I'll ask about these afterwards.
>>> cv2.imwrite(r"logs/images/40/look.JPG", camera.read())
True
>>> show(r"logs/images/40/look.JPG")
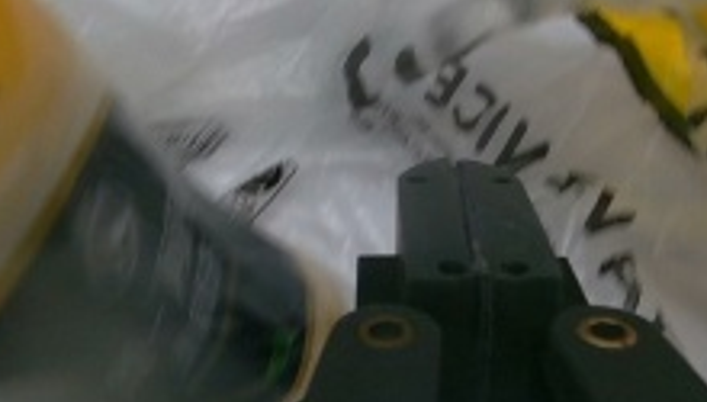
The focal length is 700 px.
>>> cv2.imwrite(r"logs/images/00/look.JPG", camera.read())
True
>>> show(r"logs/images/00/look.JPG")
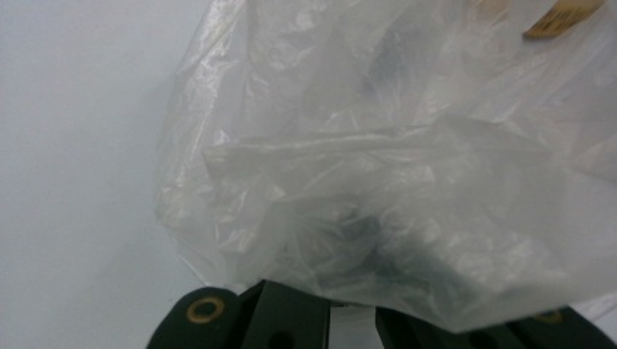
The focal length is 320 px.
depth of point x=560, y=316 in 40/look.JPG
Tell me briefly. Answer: Approximately 7.3 cm.
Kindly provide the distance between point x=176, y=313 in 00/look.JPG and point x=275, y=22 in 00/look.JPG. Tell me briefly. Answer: Somewhere around 13.8 cm.
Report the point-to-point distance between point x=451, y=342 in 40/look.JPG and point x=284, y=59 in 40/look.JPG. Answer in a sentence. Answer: I'd say 15.6 cm.
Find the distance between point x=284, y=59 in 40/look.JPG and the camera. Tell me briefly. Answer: Around 22.1 cm.
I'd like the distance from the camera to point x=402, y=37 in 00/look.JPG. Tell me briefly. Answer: Somewhere near 15.7 cm.
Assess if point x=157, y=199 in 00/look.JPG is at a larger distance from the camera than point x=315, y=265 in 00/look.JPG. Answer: yes
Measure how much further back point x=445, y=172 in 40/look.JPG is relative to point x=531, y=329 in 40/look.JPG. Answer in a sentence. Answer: Point x=445, y=172 in 40/look.JPG is farther by 3.8 cm.
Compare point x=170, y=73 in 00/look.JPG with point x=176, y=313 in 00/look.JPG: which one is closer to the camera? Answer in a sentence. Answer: The nearer one is point x=176, y=313 in 00/look.JPG.
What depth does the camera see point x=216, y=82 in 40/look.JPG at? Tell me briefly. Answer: About 22.5 cm from the camera.
